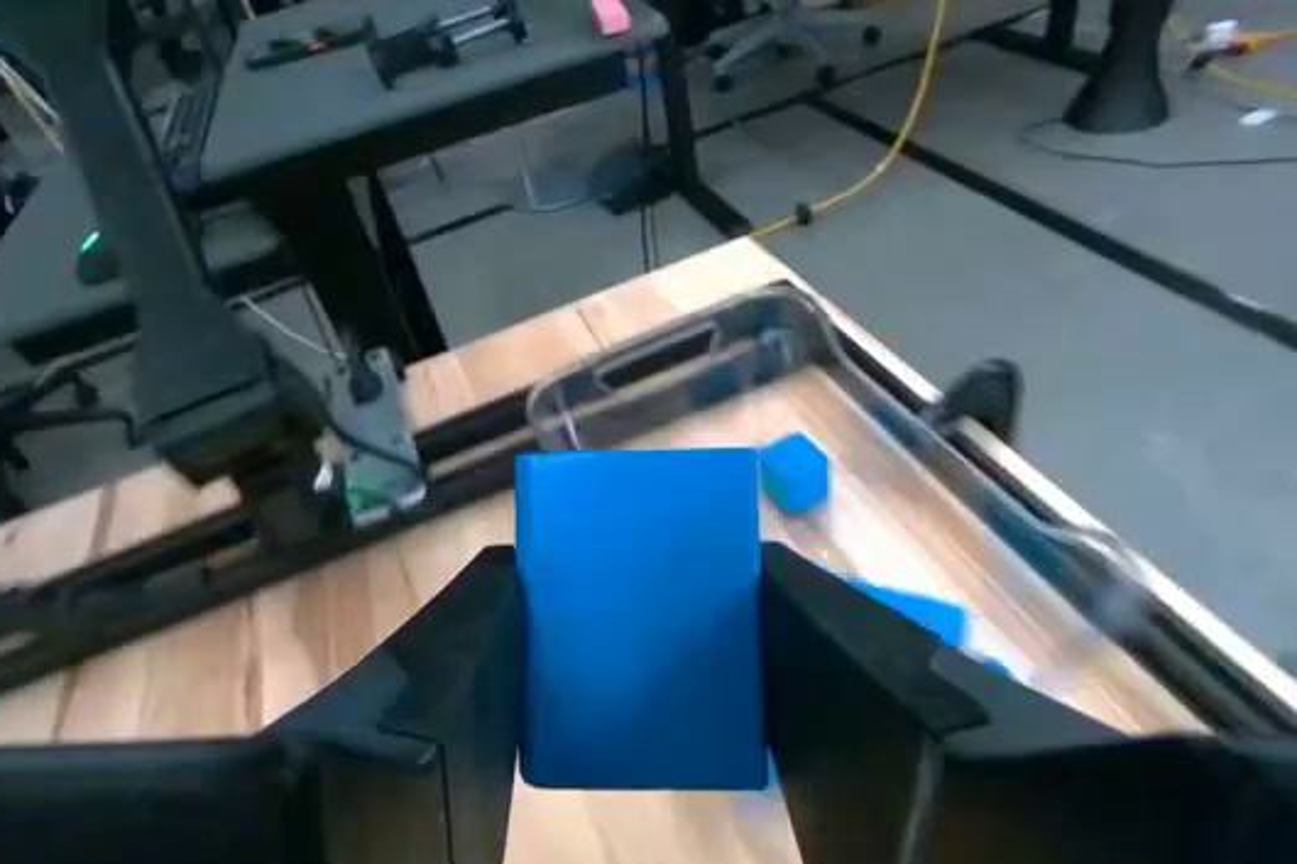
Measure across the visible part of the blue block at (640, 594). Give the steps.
Actual size ≈ 3.9 cm
Opposite edges: (638, 454), (643, 787)
Size in pixels = √((643 − 638)² + (787 − 454)²) = 333 px
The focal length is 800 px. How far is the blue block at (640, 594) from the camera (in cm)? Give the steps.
Distance from the camera = focal length × actual size / size in pixels = 800 × 3.9 / 333 = 9.4 cm
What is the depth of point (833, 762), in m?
0.08
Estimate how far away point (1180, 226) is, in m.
1.94
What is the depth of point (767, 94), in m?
3.13
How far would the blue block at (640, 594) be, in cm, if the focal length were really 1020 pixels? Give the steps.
Distance from the camera = focal length × actual size / size in pixels = 1020 × 3.9 / 333 = 11.9 cm
